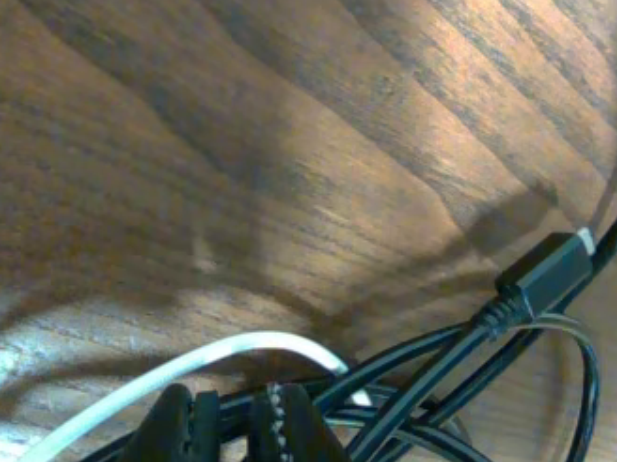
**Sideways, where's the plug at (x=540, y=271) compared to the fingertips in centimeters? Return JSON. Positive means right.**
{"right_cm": 6.5}

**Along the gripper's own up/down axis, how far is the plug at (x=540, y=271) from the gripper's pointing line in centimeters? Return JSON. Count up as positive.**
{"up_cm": 0.3}

